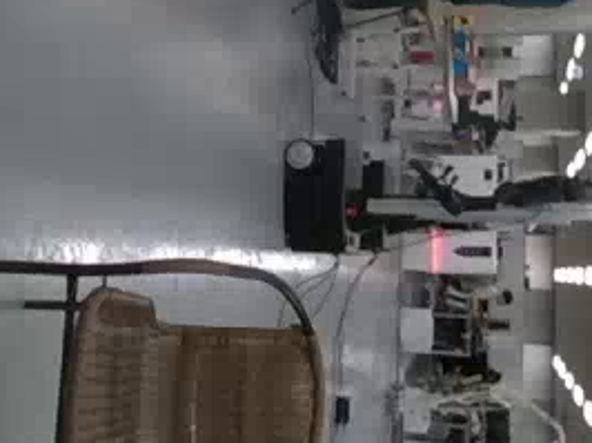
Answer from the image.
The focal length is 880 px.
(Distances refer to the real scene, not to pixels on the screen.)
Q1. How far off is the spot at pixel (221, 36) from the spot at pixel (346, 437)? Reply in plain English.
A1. From the spot at pixel (346, 437) to the spot at pixel (221, 36) it is 3.85 m.

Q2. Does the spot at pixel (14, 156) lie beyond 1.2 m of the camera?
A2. Yes.

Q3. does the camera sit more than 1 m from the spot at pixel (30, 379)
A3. Yes.

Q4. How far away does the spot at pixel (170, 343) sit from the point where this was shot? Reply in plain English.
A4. The photo places the spot at pixel (170, 343) at a depth of 1.84 m.

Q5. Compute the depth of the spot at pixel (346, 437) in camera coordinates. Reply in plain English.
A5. The distance from the camera to the spot at pixel (346, 437) comes out to 6.52 m.

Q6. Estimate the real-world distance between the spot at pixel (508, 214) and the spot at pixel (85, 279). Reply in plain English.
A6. The spot at pixel (85, 279) lies at a distance from the spot at pixel (508, 214) of about 2.68 m.

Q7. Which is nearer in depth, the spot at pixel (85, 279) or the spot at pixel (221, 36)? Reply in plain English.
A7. Depth-wise, of the spot at pixel (85, 279) and the spot at pixel (221, 36), the nearer is the spot at pixel (85, 279).

